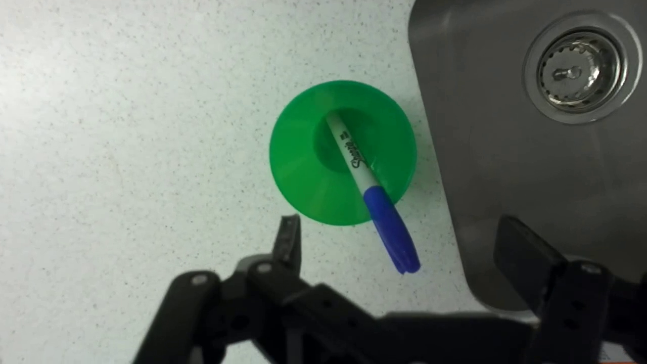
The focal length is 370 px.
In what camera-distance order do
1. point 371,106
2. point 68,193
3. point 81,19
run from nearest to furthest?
point 371,106 < point 81,19 < point 68,193

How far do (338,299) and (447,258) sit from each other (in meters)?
0.216

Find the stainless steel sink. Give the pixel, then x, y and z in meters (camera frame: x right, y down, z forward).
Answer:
[480, 167], at (0.113, -0.012, 0.270)

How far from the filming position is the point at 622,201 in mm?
267

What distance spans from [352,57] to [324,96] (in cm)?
7.9

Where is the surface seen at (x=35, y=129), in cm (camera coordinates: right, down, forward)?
(-22.7, -4.3, 29.1)

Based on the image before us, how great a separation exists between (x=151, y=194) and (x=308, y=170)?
0.508 ft

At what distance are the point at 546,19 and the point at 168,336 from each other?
0.280 metres

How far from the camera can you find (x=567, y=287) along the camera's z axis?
99 millimetres

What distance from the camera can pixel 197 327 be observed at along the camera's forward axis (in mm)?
90

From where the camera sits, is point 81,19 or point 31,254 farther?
point 31,254

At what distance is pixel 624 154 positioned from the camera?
259mm

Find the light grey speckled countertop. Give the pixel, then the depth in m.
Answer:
(151, 151), 0.288 m

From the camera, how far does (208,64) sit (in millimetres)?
270

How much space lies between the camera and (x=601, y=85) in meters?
0.250

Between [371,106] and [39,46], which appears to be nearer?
[371,106]

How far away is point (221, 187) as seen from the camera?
0.951 ft

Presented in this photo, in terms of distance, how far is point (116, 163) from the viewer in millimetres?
292

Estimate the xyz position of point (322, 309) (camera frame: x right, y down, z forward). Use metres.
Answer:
(-0.001, 0.030, 0.090)
